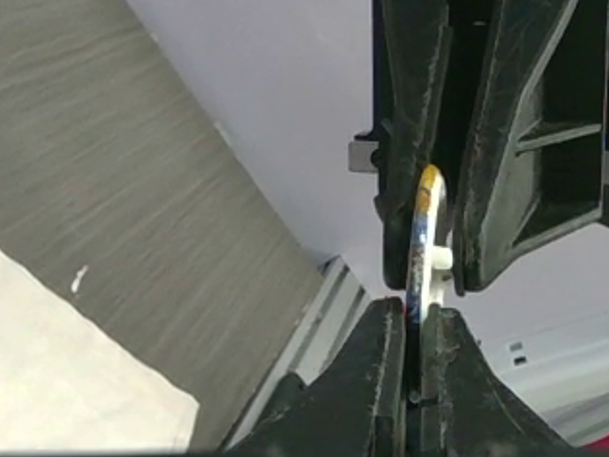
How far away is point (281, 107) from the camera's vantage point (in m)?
0.840

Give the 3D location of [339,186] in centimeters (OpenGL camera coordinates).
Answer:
(3.8, 4.3, -85.9)

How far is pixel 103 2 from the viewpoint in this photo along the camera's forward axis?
774mm

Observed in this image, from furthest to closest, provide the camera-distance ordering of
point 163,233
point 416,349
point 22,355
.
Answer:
point 163,233, point 22,355, point 416,349

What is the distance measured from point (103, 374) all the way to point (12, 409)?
0.075 meters

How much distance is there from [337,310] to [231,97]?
0.776ft

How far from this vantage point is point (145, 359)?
1.937 feet

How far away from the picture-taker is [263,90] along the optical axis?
83.7cm

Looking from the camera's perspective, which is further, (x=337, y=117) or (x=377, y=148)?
(x=337, y=117)

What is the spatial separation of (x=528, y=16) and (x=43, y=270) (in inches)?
17.29

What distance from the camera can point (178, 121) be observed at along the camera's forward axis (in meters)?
0.775

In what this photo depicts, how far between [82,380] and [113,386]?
2.4cm

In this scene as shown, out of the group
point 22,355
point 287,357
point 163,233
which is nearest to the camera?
point 22,355

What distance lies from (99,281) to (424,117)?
451 millimetres

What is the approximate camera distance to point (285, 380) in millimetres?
696

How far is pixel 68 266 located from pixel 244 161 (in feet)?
0.972

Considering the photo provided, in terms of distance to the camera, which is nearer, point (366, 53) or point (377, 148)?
point (377, 148)

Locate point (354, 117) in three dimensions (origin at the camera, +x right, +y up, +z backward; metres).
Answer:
(0.052, 0.110, -0.825)

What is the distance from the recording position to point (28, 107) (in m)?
0.622

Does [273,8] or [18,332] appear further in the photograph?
[273,8]

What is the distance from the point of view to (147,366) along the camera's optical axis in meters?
0.590

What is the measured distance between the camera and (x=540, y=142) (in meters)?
0.198

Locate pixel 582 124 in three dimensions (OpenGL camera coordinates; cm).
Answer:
(7.1, 2.6, -20.6)
